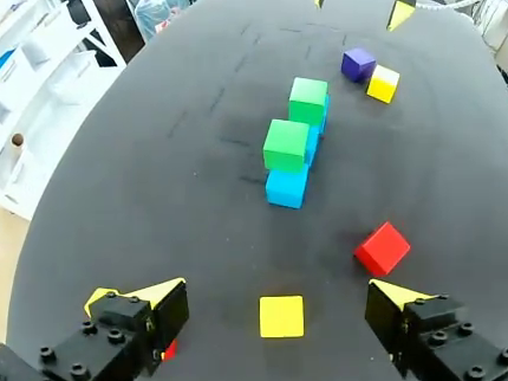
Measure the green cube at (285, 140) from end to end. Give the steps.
True span ≈ 4.0 cm
Endpoints: (282, 171), (288, 120)
Span in pixels = √((288 − 282)² + (171 − 120)²) = 51 px
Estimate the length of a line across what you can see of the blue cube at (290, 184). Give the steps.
True span ≈ 3.0 cm
Endpoints: (267, 180), (305, 187)
Span in pixels = √((305 − 267)² + (187 − 180)²) = 39 px
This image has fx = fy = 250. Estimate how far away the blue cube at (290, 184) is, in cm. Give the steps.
Depth = focal length × true span ÷ span in pixels = 250 × 3.0 ÷ 39 = 19.2 cm
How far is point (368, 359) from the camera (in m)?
0.17
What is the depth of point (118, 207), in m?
0.23
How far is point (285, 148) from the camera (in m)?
0.18
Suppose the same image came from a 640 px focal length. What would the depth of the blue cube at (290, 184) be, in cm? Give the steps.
Depth = focal length × true span ÷ span in pixels = 640 × 3.0 ÷ 39 = 49.2 cm
